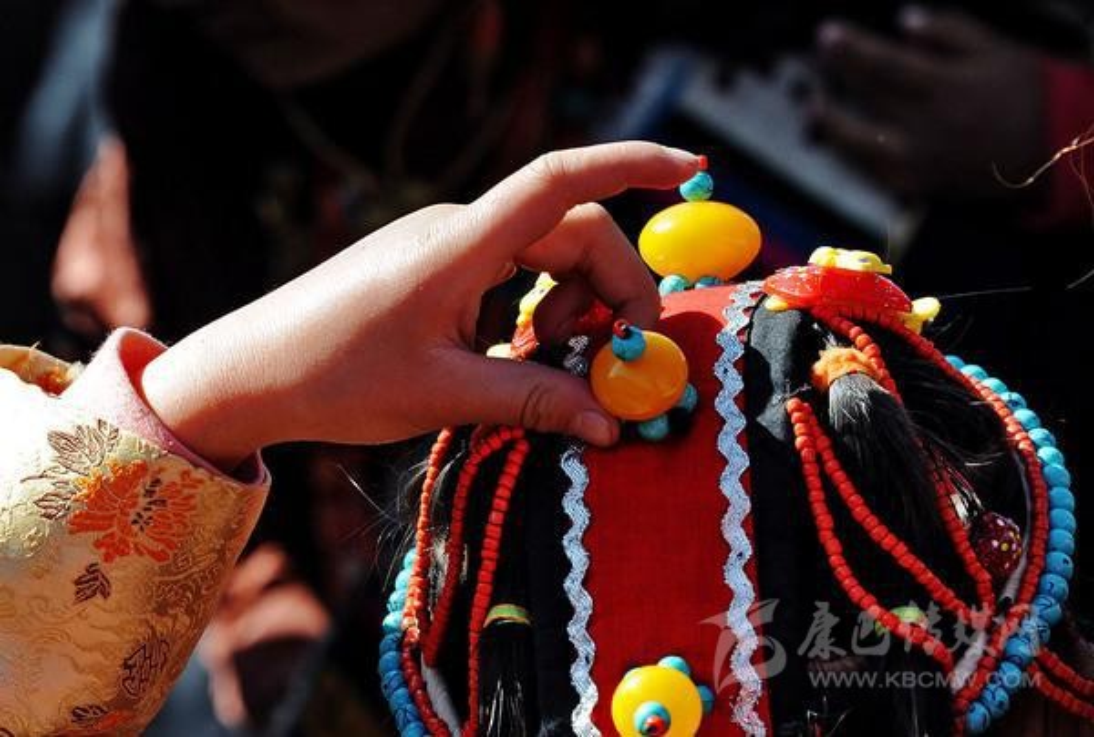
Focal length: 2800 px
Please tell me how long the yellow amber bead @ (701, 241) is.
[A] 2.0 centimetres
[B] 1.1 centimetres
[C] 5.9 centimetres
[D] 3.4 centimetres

D

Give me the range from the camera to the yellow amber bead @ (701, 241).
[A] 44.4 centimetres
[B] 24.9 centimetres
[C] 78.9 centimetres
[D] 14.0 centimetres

C

